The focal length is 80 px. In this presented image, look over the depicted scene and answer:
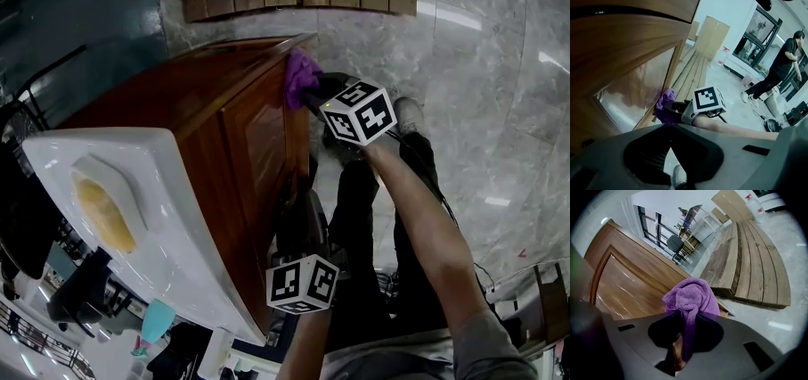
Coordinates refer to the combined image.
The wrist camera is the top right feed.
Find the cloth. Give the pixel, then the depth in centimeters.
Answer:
(665,97), 27.7 centimeters

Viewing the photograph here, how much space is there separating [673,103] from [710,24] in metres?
2.165

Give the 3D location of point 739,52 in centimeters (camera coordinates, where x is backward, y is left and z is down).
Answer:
(-201.6, -145.6, -110.1)

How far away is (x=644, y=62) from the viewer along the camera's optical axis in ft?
0.260

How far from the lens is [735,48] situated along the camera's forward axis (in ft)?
6.083

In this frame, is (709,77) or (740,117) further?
(709,77)

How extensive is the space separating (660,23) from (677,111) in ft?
0.698

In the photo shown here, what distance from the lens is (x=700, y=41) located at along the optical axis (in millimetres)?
1805

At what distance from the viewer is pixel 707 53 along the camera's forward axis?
6.430 ft

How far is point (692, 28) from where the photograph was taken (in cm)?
164.6

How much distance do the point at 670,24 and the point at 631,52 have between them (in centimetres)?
6.4

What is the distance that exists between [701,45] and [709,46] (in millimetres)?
192

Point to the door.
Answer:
(605, 54)

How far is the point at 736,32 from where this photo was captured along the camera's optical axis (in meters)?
1.574

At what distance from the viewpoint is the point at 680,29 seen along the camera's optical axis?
116 millimetres

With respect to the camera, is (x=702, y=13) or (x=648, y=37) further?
(x=702, y=13)

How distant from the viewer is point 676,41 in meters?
0.135

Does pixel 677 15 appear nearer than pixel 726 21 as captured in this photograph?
Yes

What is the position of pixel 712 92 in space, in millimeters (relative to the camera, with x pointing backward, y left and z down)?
(-206, -58, -6)
